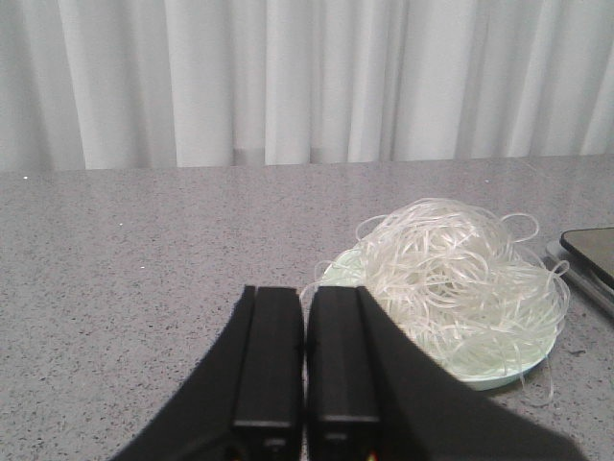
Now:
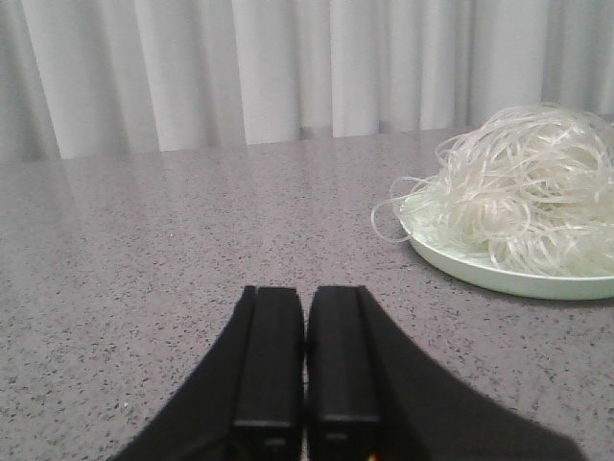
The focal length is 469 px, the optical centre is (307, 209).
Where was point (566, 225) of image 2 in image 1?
[456, 324]
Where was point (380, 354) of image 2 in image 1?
on the gripper
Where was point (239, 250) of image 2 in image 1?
[167, 314]
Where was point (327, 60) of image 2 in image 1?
[263, 89]
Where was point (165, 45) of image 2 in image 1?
[95, 61]
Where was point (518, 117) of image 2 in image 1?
[426, 214]
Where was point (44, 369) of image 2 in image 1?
out of view
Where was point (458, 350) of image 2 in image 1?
hidden
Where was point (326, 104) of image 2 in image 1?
[260, 129]
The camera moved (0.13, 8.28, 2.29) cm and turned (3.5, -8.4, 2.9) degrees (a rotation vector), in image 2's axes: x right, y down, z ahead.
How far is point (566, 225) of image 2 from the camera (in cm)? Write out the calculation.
Same point in image 1: (456, 324)
Lens distortion: small
Without the rotation = (456, 324) rotated by (-3.5, 8.4, -2.9) degrees = (546, 353)
Parallax in y = 353 - 225 = 128 px
Pixels from centre = 353 - 209 = 144 px
Depth = (focal length × move down - pixels from centre × move ahead) / parallax = (469 × 8.28 - 144 × 2.29) / 128 = (3883.32 - 329.76) / 128 = 3553.56 / 128 = 27.8 cm
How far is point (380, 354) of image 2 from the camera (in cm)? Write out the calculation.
Same point in image 1: it moves with the camera, so can't triangulate
Depth by eye ≈ 8.2 cm
